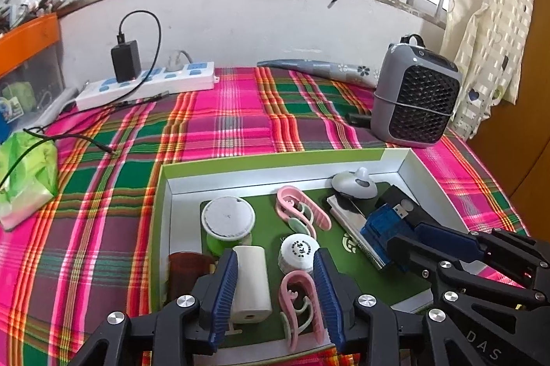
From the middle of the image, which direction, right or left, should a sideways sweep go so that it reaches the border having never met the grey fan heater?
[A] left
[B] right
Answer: [A]
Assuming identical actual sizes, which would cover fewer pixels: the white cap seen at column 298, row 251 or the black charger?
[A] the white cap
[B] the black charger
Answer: [B]
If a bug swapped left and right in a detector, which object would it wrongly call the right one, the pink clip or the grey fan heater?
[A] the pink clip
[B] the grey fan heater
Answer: [A]
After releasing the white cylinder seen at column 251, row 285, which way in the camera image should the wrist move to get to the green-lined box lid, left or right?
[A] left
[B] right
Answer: [A]
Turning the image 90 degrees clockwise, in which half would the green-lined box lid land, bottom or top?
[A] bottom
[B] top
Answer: [B]
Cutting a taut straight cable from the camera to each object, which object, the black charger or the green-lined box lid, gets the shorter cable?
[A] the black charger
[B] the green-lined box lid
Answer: [B]
